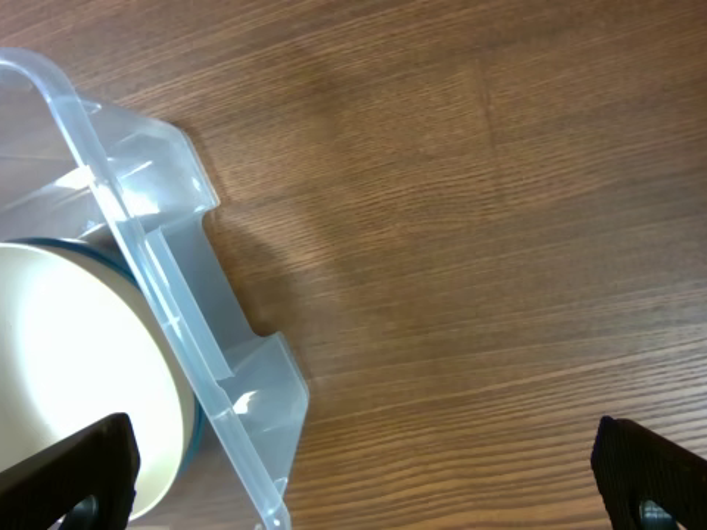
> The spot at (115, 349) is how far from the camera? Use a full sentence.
The distance between the lens and the spot at (115, 349) is 35.4 centimetres.
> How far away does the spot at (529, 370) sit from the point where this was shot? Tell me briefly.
The camera depth at the spot at (529, 370) is 33.9 centimetres.
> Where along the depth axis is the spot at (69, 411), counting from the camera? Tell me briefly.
The spot at (69, 411) is at a depth of 37.5 centimetres.
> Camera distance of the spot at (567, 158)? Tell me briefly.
The spot at (567, 158) sits 30.6 centimetres from the camera.
